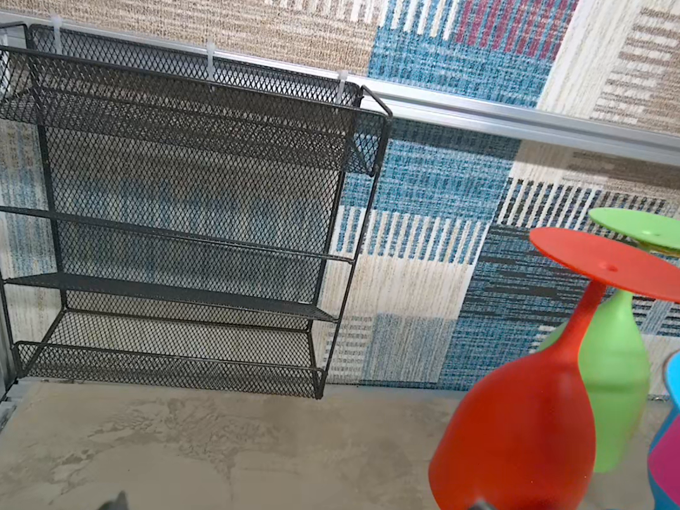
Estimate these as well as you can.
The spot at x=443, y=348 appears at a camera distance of 67.9 centimeters.
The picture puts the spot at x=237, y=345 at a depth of 54.4 centimeters.
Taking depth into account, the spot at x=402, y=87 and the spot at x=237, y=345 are 34.7 centimeters apart.
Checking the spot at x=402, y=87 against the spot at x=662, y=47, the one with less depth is the spot at x=402, y=87.
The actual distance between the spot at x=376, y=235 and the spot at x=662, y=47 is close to 38.2 centimeters.
